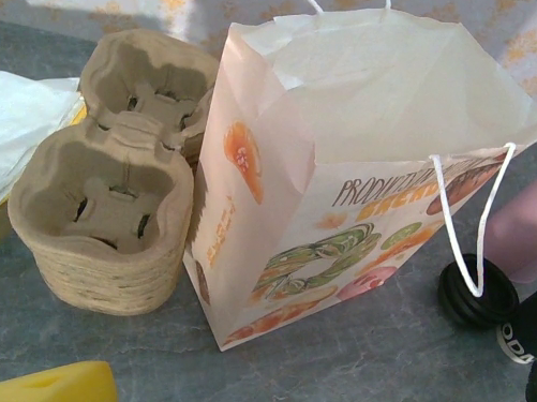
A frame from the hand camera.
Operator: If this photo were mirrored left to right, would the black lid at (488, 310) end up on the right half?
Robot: no
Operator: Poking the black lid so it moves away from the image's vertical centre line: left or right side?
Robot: left
